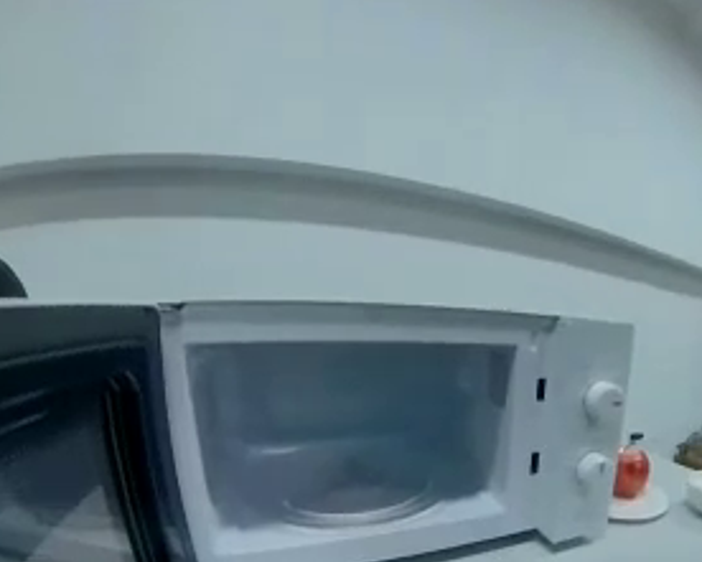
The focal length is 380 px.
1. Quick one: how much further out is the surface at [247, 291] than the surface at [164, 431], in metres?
~1.08 m.
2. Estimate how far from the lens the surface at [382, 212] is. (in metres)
~1.46 m.
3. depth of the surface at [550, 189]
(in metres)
~1.49 m.
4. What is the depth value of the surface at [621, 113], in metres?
~1.61 m.
